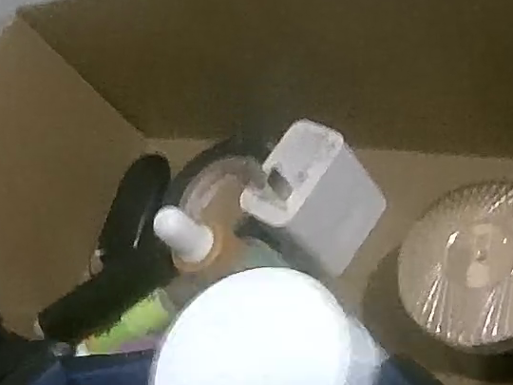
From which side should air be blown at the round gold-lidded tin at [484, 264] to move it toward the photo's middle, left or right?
Right
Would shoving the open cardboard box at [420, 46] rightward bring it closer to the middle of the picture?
No
